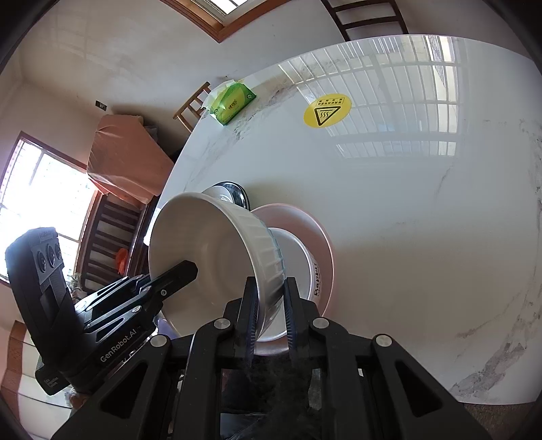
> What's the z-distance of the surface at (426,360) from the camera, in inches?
About 5.2 inches
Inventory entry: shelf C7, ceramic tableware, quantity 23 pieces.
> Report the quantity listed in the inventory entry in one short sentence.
The listed quantity is 23 pieces.
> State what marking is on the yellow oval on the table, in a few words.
A small black triangle symbol
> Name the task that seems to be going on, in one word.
Stacking
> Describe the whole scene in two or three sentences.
A black gripper holds a white bowl over a pale, glossy table, next to a pink dish with another white bowl inside it. A green packet and a yellow oval sticker are farther back on the table. Chairs and a bright window can be seen around the room.
